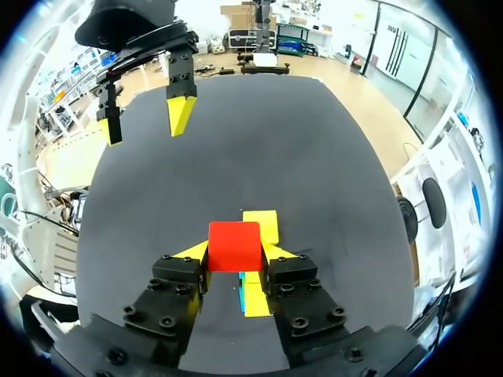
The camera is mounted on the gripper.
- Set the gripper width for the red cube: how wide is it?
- about 3.0 centimeters
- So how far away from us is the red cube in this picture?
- about 8.8 centimeters
